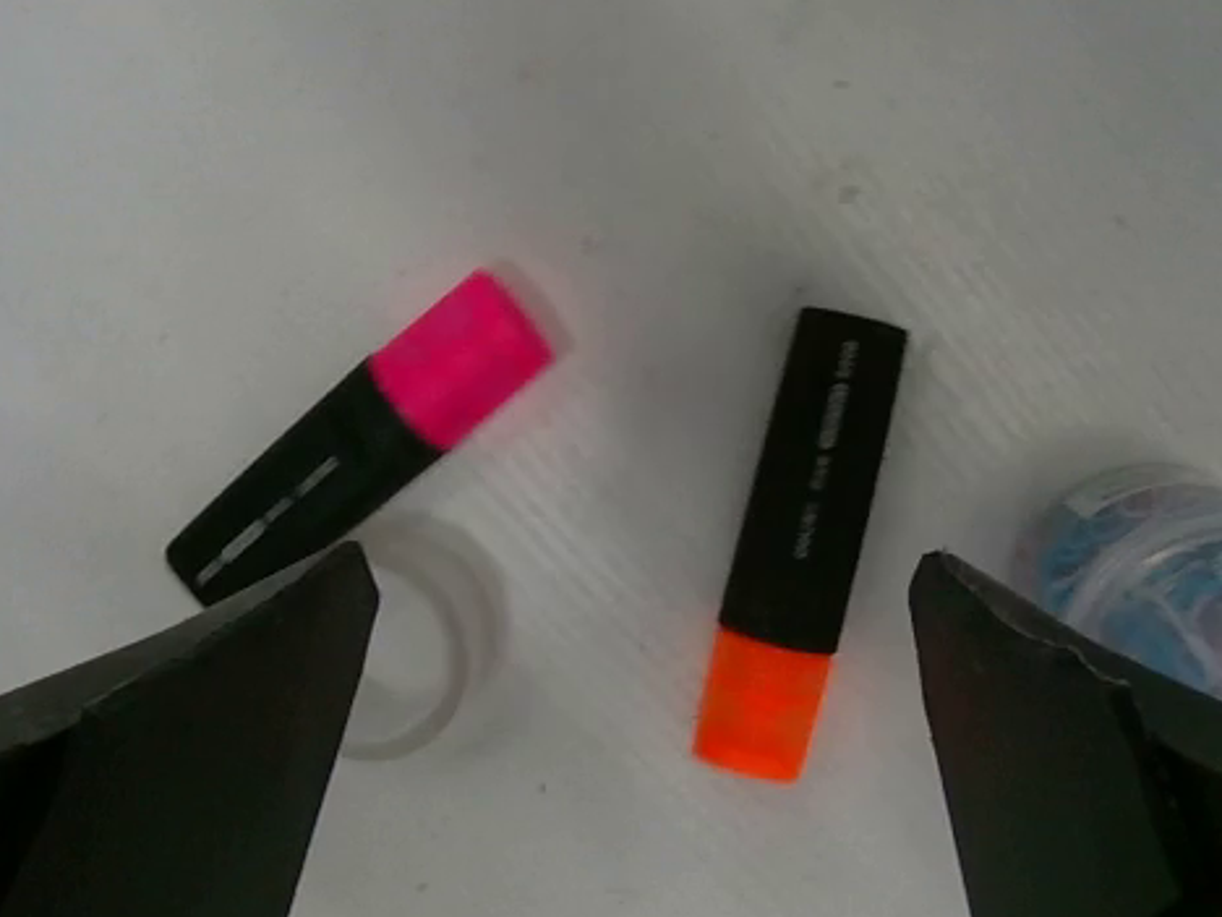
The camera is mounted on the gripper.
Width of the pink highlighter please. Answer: Approx. 25 mm
